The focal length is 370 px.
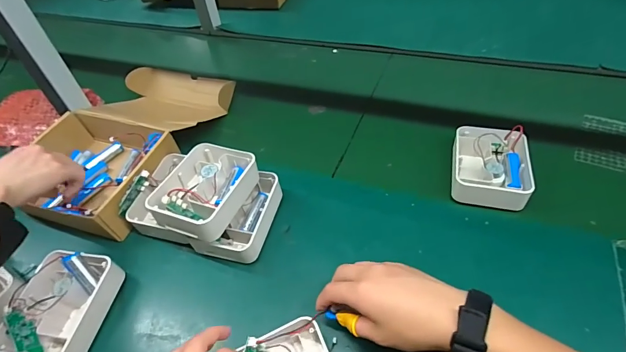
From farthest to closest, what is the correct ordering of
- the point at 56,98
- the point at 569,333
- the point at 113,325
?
the point at 56,98, the point at 113,325, the point at 569,333

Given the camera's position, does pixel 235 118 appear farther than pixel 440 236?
Yes

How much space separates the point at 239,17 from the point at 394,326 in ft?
2.947

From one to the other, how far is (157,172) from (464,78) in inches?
21.63

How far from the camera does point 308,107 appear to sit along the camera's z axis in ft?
2.347

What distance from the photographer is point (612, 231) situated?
465 mm

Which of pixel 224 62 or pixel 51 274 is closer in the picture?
pixel 51 274

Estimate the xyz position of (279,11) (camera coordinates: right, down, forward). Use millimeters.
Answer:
(-91, -452, 1009)

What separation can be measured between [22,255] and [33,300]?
0.408ft

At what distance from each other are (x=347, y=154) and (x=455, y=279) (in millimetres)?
264

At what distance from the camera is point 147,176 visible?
0.524 metres

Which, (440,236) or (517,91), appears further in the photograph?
(517,91)

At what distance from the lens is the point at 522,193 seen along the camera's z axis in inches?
19.25

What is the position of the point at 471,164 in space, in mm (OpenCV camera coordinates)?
(230, -16, 534)

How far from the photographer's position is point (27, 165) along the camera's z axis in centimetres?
44.9

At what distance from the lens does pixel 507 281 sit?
1.442ft

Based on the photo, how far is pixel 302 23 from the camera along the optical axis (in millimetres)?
992

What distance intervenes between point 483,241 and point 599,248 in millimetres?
133

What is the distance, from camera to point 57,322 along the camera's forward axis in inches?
17.89

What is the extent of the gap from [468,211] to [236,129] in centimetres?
42.6

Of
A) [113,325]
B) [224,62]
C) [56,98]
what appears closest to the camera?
[113,325]

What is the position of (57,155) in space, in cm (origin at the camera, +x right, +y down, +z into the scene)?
(-34.0, -2.7, 48.9)

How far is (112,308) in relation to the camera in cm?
47.1
